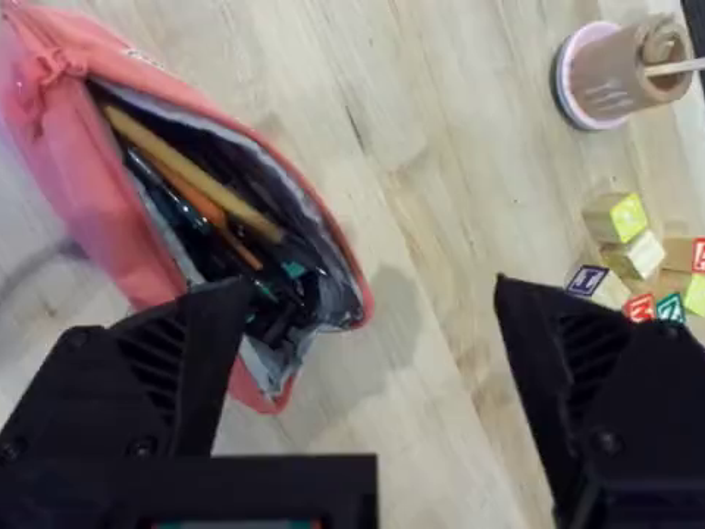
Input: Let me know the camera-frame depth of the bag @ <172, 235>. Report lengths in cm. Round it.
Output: About 25 cm.
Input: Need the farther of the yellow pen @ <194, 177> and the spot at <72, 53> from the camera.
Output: The yellow pen @ <194, 177> is further.
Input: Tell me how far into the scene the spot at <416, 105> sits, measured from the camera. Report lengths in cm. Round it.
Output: The depth is 37 cm.
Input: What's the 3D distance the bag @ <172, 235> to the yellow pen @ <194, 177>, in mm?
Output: My estimate is 44 mm.
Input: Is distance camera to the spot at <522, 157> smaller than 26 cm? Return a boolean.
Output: False
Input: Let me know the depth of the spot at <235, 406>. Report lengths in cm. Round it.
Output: Roughly 35 cm.
